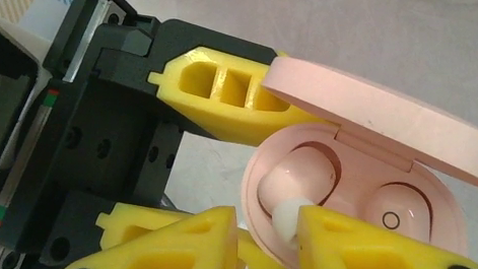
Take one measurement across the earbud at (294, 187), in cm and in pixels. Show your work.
True span ≈ 2.3 cm
Endpoints: (272, 222), (319, 150)
Apparent span = √((319 - 272)² + (222 - 150)²) = 86 px
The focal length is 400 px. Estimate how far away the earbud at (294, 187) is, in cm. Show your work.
Depth = focal length · true span / apparent span = 400 · 2.3 / 86 = 10.7 cm
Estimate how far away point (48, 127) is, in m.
0.116
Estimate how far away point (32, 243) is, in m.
0.110
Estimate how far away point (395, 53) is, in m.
0.415
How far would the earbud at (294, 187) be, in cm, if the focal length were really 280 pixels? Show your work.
Depth = focal length · true span / apparent span = 280 · 2.3 / 86 = 7.5 cm
